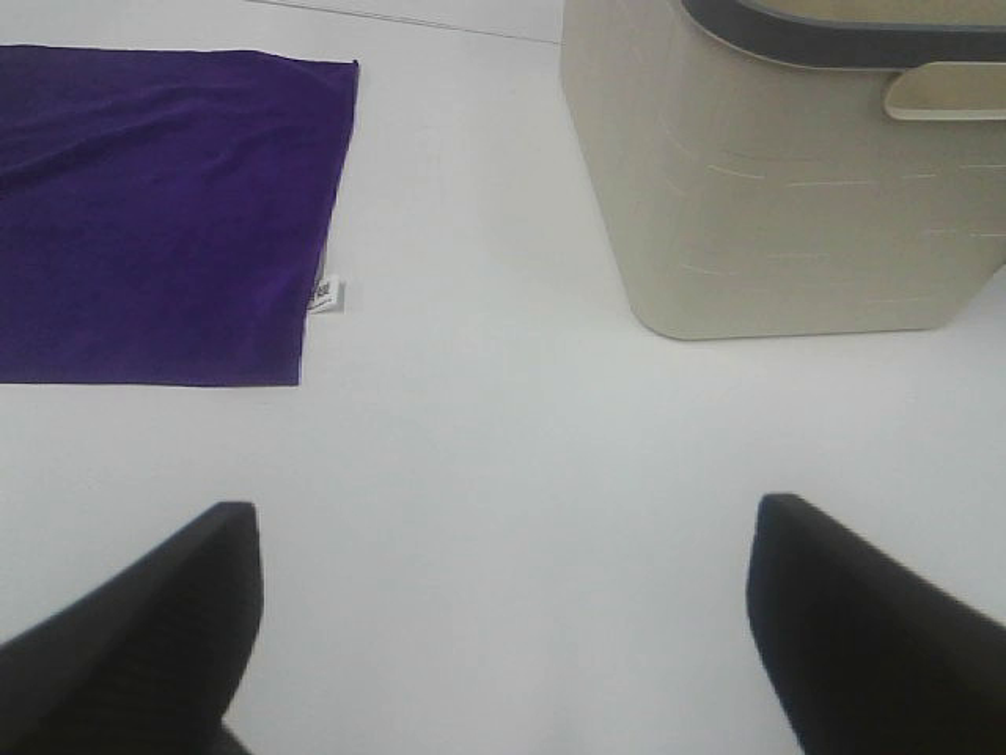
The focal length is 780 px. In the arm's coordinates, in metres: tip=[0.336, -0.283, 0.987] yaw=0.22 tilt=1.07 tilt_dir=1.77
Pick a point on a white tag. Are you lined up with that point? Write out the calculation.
White tag: at (326, 291)
Spot straight below the gripper: below the image
Offset right in the image ≈ -0.090 m
Offset up in the image ≈ 0.284 m
Image right, in the arm's axes = (cos(yaw), sin(yaw)) = (cos(0.22), sin(0.22)) = (0.976, 0.218)
Image up, in the arm's axes = (-sin(yaw), cos(yaw)) = (-0.218, 0.976)
Move = offset right · image right + offset up · image up = -0.090 · (0.976, 0.218) + 0.284 · (-0.218, 0.976) = (-0.150, 0.258) m
Target = tip + move = (0.336, -0.283) + (-0.150, 0.258) = (0.186, -0.025) m
Length of the move = √((-0.150)² + 0.258²) = 0.298 m
Lined up (within 0.02 m)? 0.298 ≥ 0.02, so no
